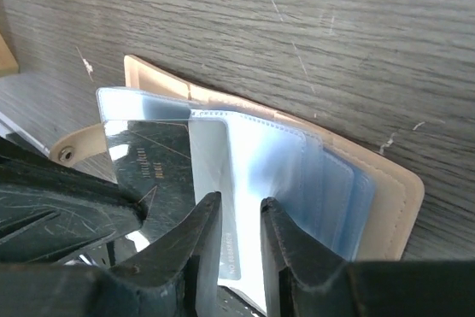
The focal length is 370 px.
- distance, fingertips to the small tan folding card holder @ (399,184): 6.2cm
